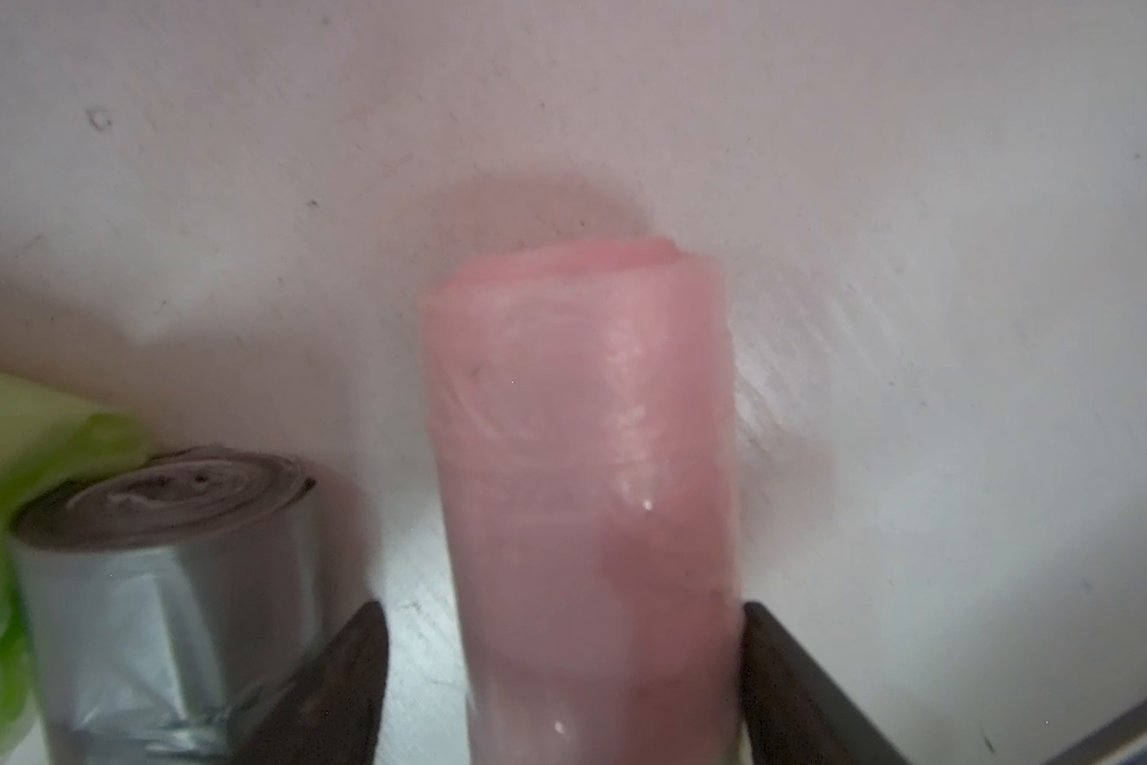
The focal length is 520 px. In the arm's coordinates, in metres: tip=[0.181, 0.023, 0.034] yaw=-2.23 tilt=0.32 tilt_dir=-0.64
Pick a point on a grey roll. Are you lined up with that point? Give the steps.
Grey roll: pixel (165, 595)
Spot straight below the gripper: (562, 631)
Error right in the image ≈ -0.066 m
Error up in the image ≈ 0.011 m
Image right, in the arm's axes = (cos(yaw), sin(yaw)) = (cos(-2.23), sin(-2.23)) = (-0.612, -0.790)
Image up, in the arm's axes = (-sin(yaw), cos(yaw)) = (0.790, -0.612)
Move = error right × image right + error up × image up = -0.066 × (-0.612, -0.790) + 0.011 × (0.790, -0.612) = (0.049, 0.045) m
New position = tip + move = (0.181, 0.023) + (0.049, 0.045) = (0.230, 0.068) m
Length of the move = √(0.049² + 0.045²) = 0.067 m
Lined up (within 0.02 m)? 0.067 ≥ 0.02, so no
